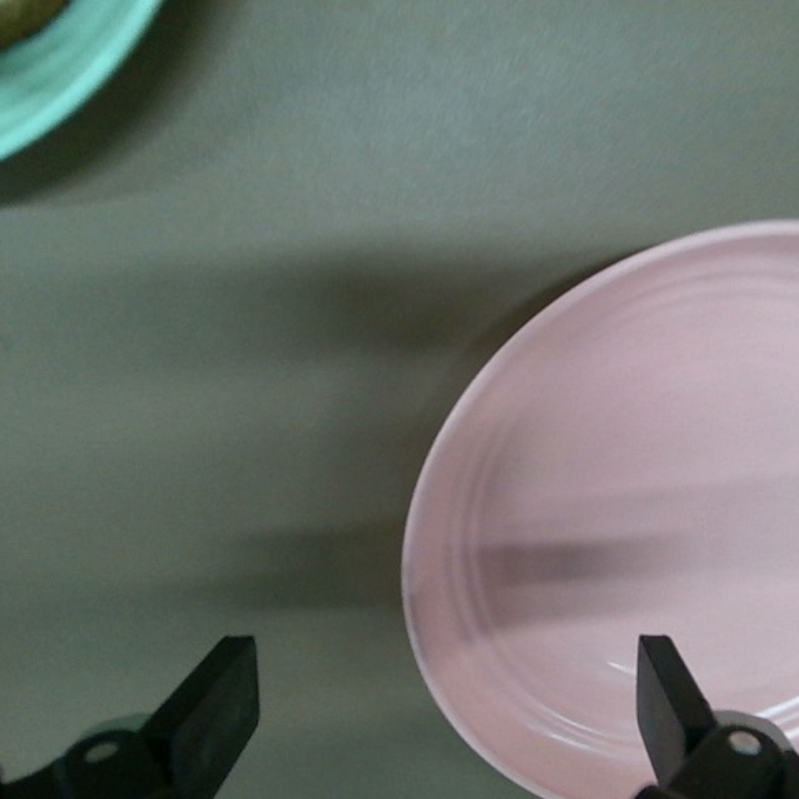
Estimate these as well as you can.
Distance and direction, both horizontal and vertical, from the gripper's aim to the pink plate at (741,450)? Tell me briefly.
Approximately 0.088 m to the right and 0.046 m up.
Does the blue plate at (9,99) lie left or right of the jaws? Tell me briefly.
That's left.
How far in front of the tool tip does the pink plate at (741,450) sit along the tool axis, ignoring sideways offset? Tell me briefly.
0.039 m in the pointing direction.
